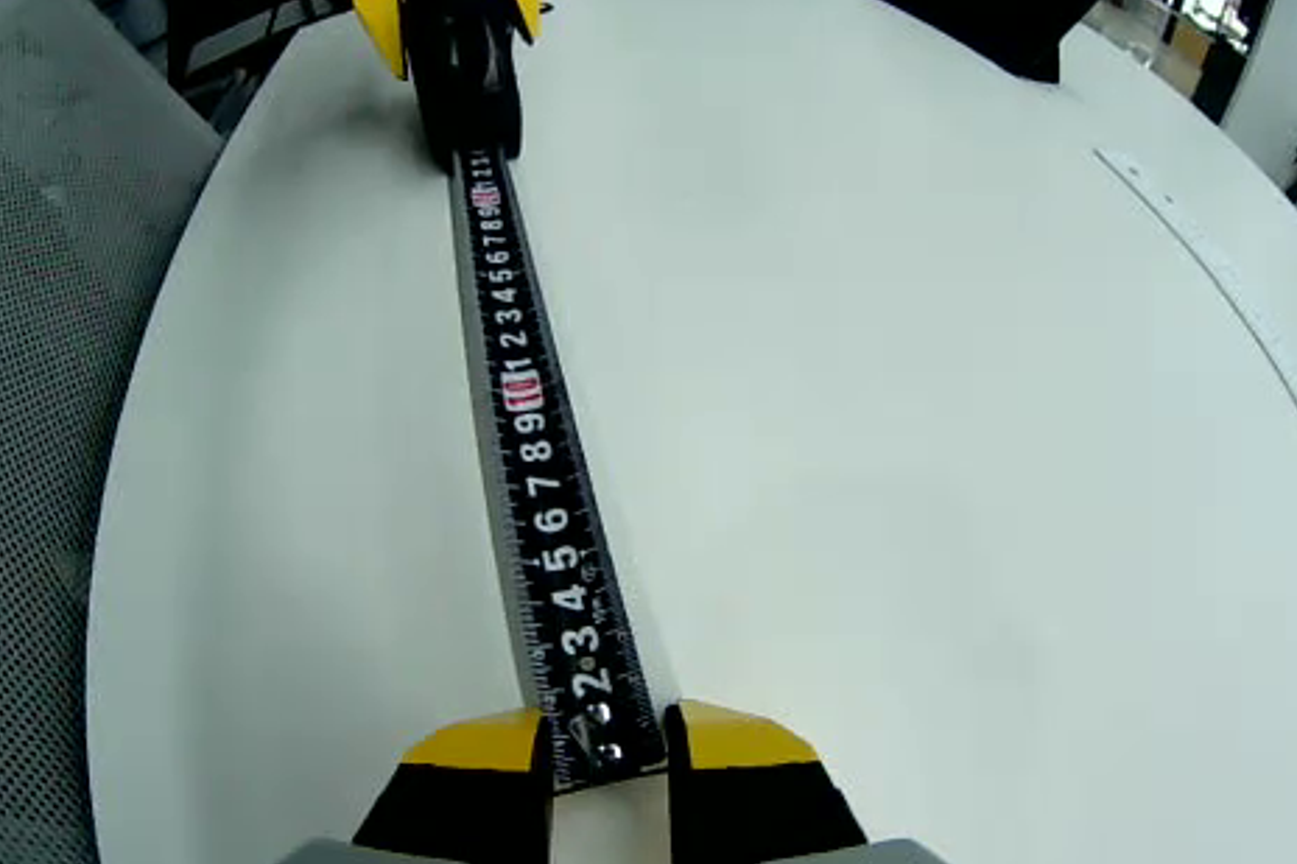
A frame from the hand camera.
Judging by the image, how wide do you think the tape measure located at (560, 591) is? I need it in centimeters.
About 2.6 cm, judging by the image.
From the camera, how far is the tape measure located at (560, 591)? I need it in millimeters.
Around 131 mm.
